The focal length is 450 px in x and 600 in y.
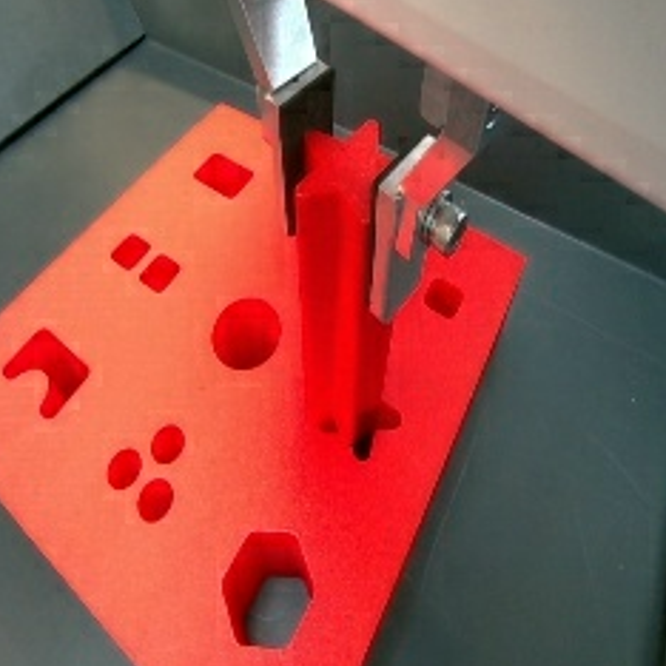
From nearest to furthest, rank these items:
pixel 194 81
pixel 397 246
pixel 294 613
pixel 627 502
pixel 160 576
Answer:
pixel 397 246
pixel 160 576
pixel 294 613
pixel 627 502
pixel 194 81

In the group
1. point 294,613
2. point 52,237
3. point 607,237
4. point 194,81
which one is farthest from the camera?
point 194,81

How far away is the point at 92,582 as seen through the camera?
0.171 metres

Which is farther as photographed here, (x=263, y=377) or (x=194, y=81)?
(x=194, y=81)

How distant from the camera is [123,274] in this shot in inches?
9.75

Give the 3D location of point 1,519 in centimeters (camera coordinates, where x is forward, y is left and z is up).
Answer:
(23.4, 18.0, -7.6)

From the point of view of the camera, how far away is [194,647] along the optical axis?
16.1 centimetres

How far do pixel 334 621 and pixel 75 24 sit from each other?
1.587ft

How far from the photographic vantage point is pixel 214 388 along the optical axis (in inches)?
8.38

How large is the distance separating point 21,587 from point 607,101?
27.8cm

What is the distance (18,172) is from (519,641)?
0.450m

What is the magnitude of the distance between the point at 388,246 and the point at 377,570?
0.346ft

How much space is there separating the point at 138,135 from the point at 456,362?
1.089 ft

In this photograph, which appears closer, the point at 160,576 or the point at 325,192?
the point at 325,192

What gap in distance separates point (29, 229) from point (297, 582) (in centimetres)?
29.6

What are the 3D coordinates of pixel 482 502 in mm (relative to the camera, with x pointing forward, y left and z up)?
(238, -80, -68)

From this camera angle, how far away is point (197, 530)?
7.13 inches

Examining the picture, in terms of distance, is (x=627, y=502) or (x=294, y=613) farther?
(x=627, y=502)

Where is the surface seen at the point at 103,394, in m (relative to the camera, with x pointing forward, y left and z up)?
(0.212, 0.111, -0.022)

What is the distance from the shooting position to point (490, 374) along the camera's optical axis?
0.275 meters

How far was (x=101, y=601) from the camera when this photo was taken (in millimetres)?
168

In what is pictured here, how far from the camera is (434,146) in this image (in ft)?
0.358

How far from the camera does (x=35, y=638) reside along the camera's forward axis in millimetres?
207
